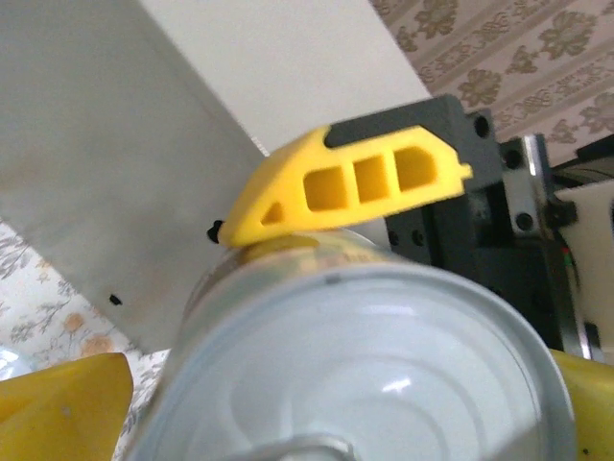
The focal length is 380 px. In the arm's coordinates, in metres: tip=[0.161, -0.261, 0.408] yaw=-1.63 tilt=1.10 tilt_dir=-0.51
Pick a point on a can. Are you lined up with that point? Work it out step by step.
Can: at (336, 348)
Spot straight below the gripper: (317, 367)
Error right in the picture ≈ -0.024 m, after correcting for the viewing angle (in raw pixels, the point is right of the landing spot)
Error up in the picture ≈ -0.001 m
Picture right, in the arm's axes = (cos(yaw), sin(yaw)) = (cos(-1.63), sin(-1.63)) = (-0.059, -0.998)
Picture up, in the arm's axes = (-sin(yaw), cos(yaw)) = (0.998, -0.059)
Move = error right × picture right + error up × picture up = -0.024 × (-0.059, -0.998) + (-0.001) × (0.998, -0.059) = (0.000, 0.024) m
Target = tip + move = (0.161, -0.261) + (0.000, 0.024) = (0.161, -0.237) m
Distance to move = √(0.000² + 0.024²) = 0.024 m
Lined up (within 0.02 m)? 0.024 ≥ 0.02, so no
